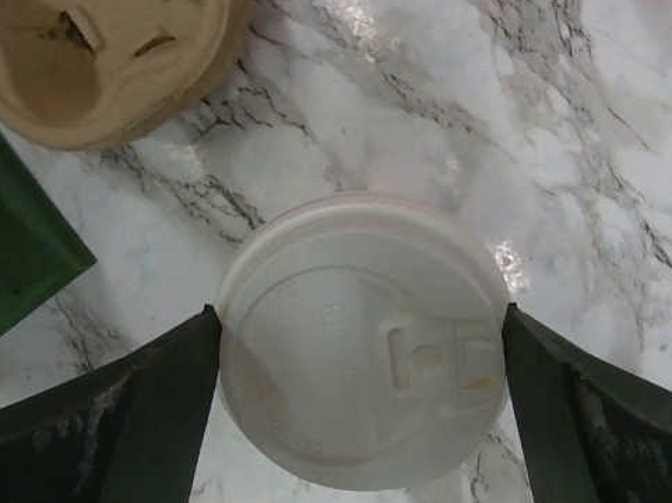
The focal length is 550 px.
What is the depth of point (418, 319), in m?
0.14
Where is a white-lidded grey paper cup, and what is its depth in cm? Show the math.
Position in the image: (352, 338)
Endpoints: (361, 194), (361, 489)
Size in pixels = 489 − 194 = 295 px
Actual size ≈ 8.4 cm
Distance = focal length × actual size / size in pixels = 550 × 8.4 / 295 = 15.7 cm
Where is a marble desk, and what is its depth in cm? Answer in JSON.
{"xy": [602, 99], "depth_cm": 24.3}
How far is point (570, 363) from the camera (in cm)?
10.4
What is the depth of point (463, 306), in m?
0.14
